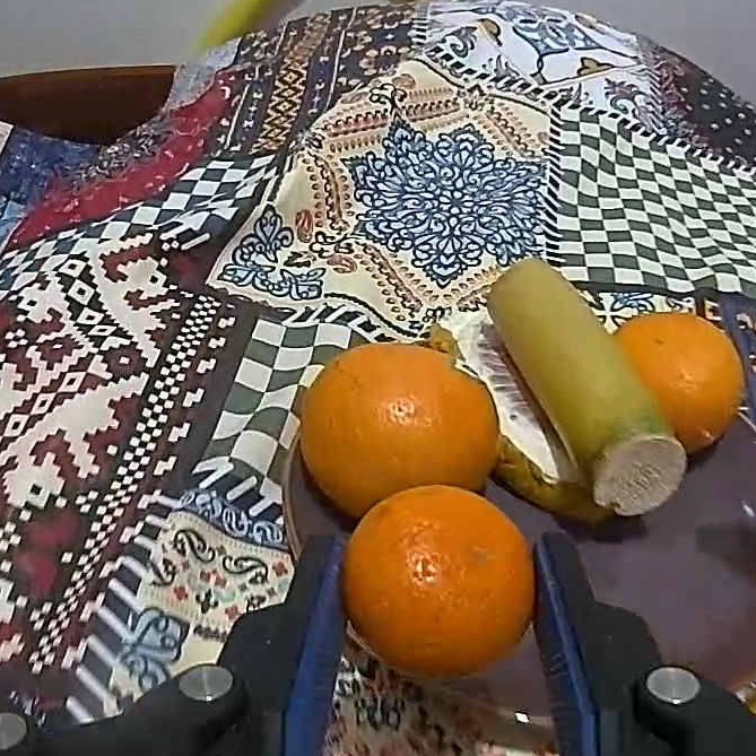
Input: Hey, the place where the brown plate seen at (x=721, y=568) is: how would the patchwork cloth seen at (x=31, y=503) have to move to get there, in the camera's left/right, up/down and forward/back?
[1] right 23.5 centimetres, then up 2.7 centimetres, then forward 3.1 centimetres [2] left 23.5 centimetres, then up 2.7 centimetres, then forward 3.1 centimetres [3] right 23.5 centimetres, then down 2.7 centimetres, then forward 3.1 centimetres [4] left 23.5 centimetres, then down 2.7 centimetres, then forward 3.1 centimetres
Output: 3
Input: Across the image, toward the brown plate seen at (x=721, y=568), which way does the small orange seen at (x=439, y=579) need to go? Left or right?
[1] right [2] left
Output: 1
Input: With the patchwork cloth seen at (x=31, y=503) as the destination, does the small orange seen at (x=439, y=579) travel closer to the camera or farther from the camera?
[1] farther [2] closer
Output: 1
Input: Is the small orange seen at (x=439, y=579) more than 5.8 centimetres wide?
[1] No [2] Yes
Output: 1
